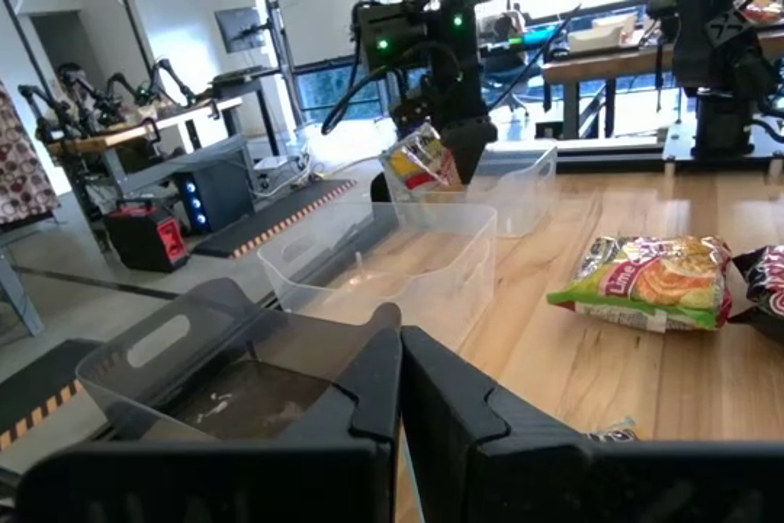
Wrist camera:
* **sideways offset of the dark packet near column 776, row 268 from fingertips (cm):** right 28
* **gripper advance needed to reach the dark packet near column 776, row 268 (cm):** 20
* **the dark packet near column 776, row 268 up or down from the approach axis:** down
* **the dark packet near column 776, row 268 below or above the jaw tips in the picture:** above
